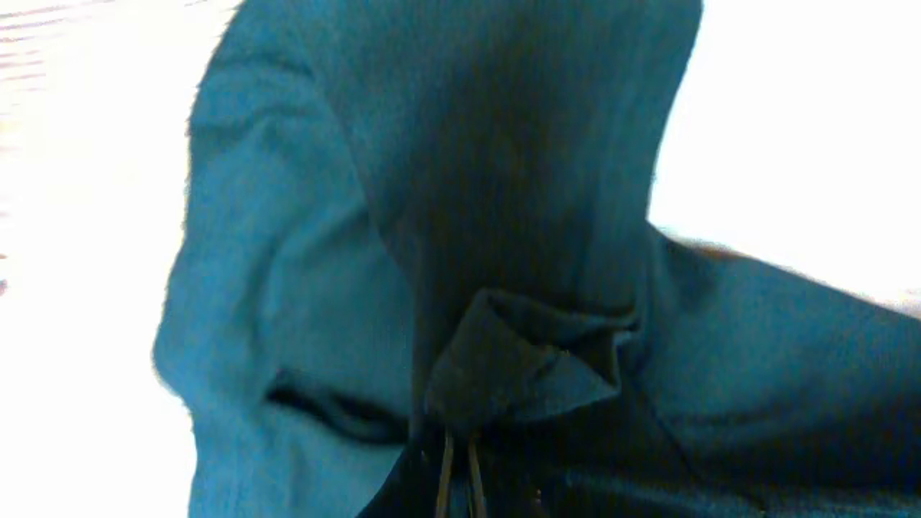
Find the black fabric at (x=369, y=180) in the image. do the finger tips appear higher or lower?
Lower.
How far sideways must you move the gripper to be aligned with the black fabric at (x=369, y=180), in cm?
Left 3.2 cm.
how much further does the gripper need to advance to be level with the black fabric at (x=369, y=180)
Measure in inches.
About 3.4 in.
